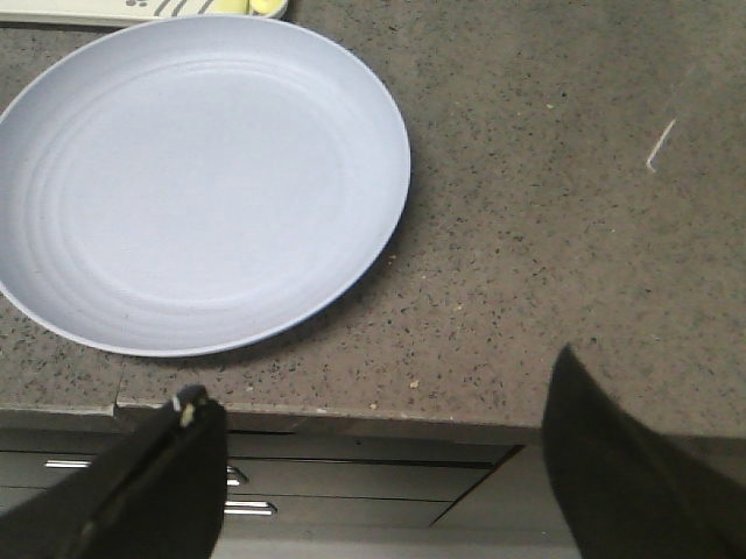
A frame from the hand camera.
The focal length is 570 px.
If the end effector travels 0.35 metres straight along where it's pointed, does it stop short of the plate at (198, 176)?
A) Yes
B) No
B

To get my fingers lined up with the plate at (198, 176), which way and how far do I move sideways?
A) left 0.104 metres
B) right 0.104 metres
A

